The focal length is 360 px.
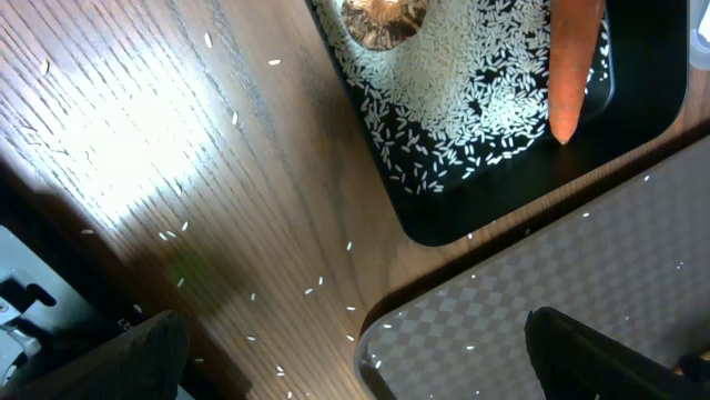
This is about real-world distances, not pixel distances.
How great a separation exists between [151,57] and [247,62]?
0.152 ft

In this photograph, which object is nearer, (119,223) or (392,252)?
(119,223)

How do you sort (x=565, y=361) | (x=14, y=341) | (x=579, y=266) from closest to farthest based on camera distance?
(x=565, y=361) → (x=14, y=341) → (x=579, y=266)

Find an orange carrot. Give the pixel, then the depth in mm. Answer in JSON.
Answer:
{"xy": [576, 67], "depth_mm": 206}

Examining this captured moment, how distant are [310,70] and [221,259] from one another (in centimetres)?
12.8

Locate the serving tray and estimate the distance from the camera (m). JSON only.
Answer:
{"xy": [555, 279], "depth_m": 0.293}

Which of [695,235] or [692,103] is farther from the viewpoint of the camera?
[695,235]

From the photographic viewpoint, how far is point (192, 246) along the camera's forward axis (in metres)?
0.221

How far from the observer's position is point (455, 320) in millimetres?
287

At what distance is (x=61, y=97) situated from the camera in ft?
0.579

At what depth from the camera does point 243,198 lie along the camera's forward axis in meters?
0.216

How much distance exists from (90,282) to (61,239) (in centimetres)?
2.9

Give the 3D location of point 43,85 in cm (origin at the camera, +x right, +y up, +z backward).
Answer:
(-15.3, 5.6, -17.3)

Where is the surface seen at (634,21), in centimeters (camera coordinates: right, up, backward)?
(16.3, 10.6, -21.0)

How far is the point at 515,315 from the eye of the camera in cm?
29.9

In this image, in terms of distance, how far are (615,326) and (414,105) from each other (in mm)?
298

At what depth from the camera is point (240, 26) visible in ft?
0.593

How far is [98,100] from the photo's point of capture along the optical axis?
7.10 inches

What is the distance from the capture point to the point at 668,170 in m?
0.276

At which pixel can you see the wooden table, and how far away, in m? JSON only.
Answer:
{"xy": [223, 167], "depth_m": 0.207}
